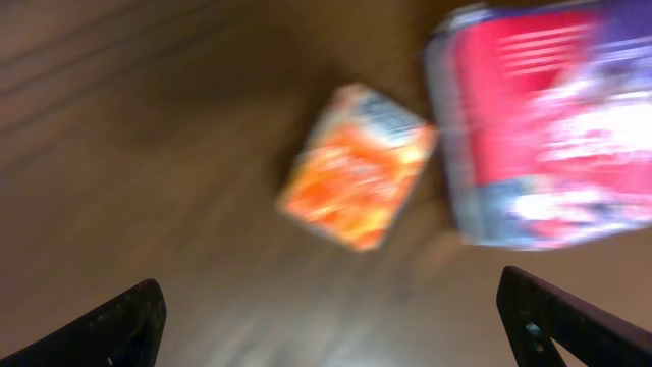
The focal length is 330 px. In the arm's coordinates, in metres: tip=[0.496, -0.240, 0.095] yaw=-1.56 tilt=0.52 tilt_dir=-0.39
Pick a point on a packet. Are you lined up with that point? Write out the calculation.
Packet: pixel (359, 166)
Going straight down, the gripper lands at: (286, 249)
Offset right in the image: about 0.033 m
Offset up in the image: about 0.046 m
Image right, in the arm's axes = (cos(yaw), sin(yaw)) = (cos(-1.56), sin(-1.56)) = (0.011, -1.000)
Image up, in the arm's axes = (-sin(yaw), cos(yaw)) = (1.000, 0.011)
Move = offset right * image right + offset up * image up = 0.033 * (0.011, -1.000) + 0.046 * (1.000, 0.011) = (0.046, -0.032) m
New position = tip + move = (0.496, -0.240) + (0.046, -0.032) = (0.542, -0.272) m
Distance to move = sqrt(0.046^2 + (-0.032)^2) = 0.056 m
Lined up (within 0.02 m)? 0.056 >= 0.02, so no
